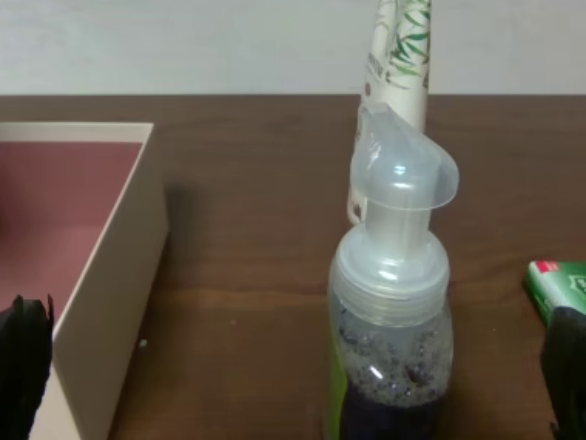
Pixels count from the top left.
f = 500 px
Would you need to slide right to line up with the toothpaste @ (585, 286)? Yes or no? Yes
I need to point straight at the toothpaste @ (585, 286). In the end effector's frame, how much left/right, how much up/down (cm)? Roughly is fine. The sideways and vertical offset from the gripper's axis to the toothpaste @ (585, 286) is 17 centimeters right and 12 centimeters down.
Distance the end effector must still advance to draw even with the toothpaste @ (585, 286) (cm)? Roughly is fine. The remaining forward travel before the fingers are even with the toothpaste @ (585, 286) is 17 centimeters.
